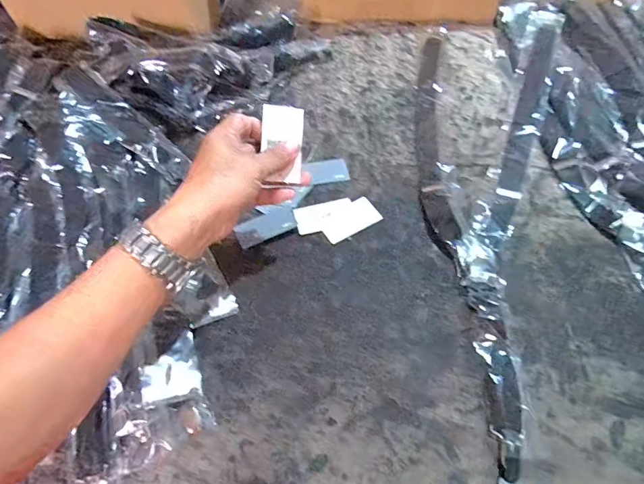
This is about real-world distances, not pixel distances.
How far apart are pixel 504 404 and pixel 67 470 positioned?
0.387 meters

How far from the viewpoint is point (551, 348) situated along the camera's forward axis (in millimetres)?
403

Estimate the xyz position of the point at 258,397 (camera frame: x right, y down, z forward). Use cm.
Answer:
(-6.0, 14.7, 38.9)

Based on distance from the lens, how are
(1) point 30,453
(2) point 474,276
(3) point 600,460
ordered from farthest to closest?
1. (2) point 474,276
2. (3) point 600,460
3. (1) point 30,453

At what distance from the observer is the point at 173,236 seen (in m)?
0.313

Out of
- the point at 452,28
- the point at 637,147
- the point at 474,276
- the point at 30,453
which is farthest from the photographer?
the point at 452,28

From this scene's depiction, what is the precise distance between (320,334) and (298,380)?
0.049 m

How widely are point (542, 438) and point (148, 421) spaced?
1.141 ft

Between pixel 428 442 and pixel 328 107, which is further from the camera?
pixel 328 107

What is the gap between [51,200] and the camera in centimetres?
48.0

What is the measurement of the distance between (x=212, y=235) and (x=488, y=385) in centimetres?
28.6

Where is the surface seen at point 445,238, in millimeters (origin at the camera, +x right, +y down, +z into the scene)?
(143, -4, 474)

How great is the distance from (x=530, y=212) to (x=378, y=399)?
28.8 cm

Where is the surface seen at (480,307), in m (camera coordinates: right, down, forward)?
(0.161, 0.066, 0.417)

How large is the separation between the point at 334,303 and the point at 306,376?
3.18 inches

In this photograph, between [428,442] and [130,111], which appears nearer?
[428,442]

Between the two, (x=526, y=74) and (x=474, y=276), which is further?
(x=526, y=74)

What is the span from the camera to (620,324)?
0.414m

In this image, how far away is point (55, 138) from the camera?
49.1cm

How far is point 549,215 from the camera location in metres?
0.489

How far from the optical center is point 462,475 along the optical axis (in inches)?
13.69

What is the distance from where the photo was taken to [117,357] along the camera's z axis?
0.318m

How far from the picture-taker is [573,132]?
0.537 meters
